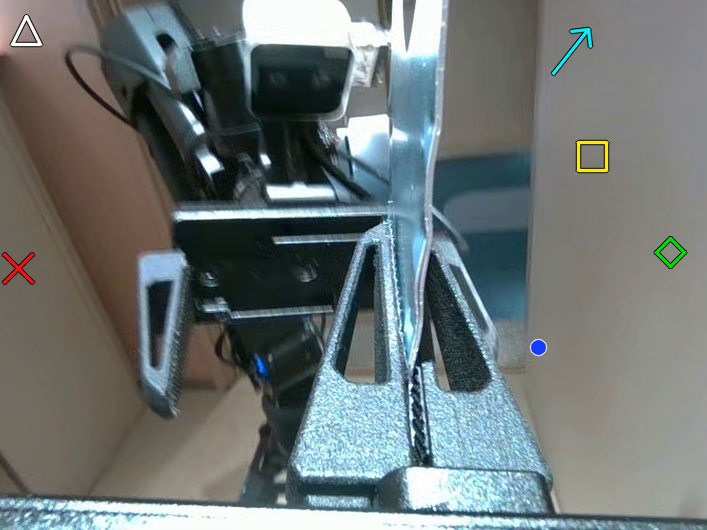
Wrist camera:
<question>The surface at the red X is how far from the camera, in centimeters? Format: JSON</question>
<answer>{"answer_cm": 106.4}</answer>
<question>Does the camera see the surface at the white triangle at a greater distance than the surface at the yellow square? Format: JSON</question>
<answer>{"answer": true}</answer>
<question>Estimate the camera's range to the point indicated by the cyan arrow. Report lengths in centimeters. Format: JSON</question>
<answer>{"answer_cm": 66.6}</answer>
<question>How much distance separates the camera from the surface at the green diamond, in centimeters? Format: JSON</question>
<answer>{"answer_cm": 49.5}</answer>
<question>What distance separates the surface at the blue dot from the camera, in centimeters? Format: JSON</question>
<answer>{"answer_cm": 112.6}</answer>
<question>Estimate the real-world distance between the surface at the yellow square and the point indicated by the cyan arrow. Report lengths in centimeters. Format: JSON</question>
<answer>{"answer_cm": 17.8}</answer>
